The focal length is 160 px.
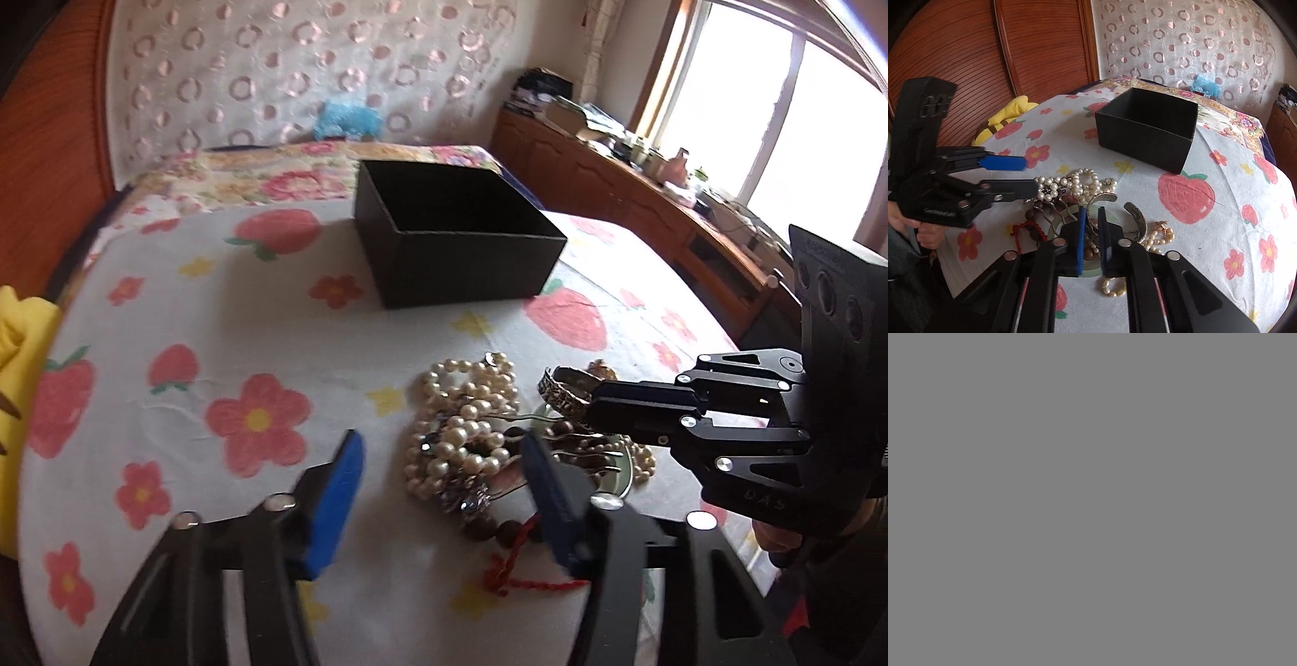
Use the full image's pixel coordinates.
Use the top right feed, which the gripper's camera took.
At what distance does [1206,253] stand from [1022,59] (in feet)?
3.439

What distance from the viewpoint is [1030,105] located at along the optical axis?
0.607 metres

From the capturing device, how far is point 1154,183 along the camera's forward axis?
7.00 inches

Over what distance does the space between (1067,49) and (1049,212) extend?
1.181 meters

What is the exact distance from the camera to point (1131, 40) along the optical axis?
1.421 meters

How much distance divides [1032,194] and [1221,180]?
0.775 feet

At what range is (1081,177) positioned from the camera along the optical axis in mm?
197

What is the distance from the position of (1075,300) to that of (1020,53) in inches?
40.24

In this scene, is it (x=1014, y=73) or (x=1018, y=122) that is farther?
(x=1014, y=73)

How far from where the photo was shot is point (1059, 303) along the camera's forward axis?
0.102 meters

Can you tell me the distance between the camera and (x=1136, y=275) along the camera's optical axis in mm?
53

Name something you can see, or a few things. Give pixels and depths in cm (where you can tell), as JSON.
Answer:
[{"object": "silver cuff bangle", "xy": [1133, 213]}, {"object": "open black box", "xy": [1146, 128], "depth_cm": 16.5}, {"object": "wooden wardrobe", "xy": [964, 51]}, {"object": "pale green bangle", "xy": [1067, 218]}, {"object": "yellow plush toy", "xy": [1003, 118], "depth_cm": 54.3}, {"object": "red cord", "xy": [1026, 228]}]

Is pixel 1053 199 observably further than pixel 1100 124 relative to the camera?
No

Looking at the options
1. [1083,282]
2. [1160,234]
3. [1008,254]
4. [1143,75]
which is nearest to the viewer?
[1008,254]

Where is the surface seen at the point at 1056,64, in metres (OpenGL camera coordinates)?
(-0.241, 0.744, -0.874)

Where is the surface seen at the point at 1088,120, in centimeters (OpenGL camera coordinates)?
(-0.7, 10.1, -29.6)

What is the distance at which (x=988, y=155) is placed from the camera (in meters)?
0.155

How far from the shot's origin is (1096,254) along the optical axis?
12.6 cm
